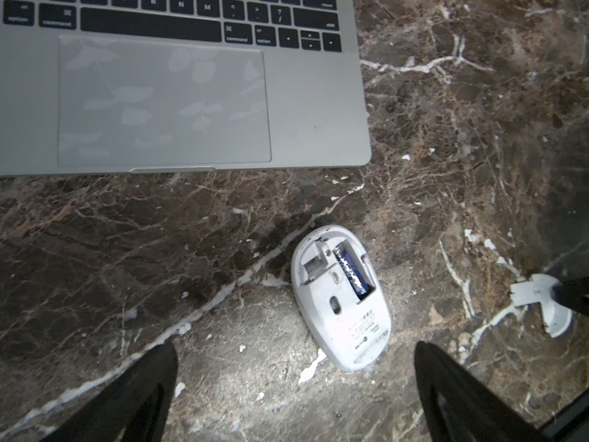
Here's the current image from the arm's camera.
1. how far away is the laptop @ (161, 99) from the worktop @ (99, 268)
Answer in cm. No need to be exact. Number only.
12
2. how far away is the surface at (468, 54) from the surface at (544, 13)
Answer in cm. No need to be exact. Number only.
14
3. how far away is the surface at (354, 59) from the surface at (142, 384)
Answer in cm. No need to be exact. Number only.
24
4. how far away is the surface at (189, 263) from the surface at (336, 16)
Answer in cm. No need to be exact. Number only.
23
5. I'd like the distance from the camera to the laptop @ (161, 99). Answer in cm. No need to be exact. Number only.
18
6. What's the depth to the worktop @ (99, 268)? Answer in cm. No need to be exact. Number only.
16
7. Tell me how far into the scene the surface at (354, 59) sits, measured from the camera. Answer in cm. No need to be exact. Number only.
21
